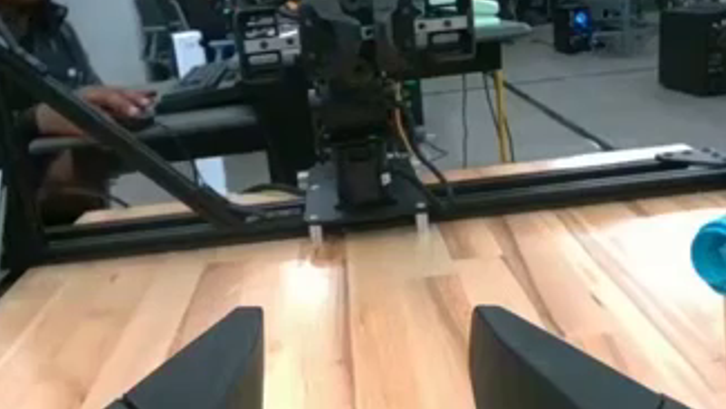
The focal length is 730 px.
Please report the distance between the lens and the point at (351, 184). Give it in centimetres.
About 74.4 centimetres.

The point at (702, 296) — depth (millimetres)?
I'd say 547 millimetres.

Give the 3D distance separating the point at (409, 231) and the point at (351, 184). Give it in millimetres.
Around 76 millimetres, point to point.

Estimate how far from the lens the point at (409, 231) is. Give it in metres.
Close to 0.736 metres.

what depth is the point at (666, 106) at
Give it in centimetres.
The depth is 469.6 centimetres.

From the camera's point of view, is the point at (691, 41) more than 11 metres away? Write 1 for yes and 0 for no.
0

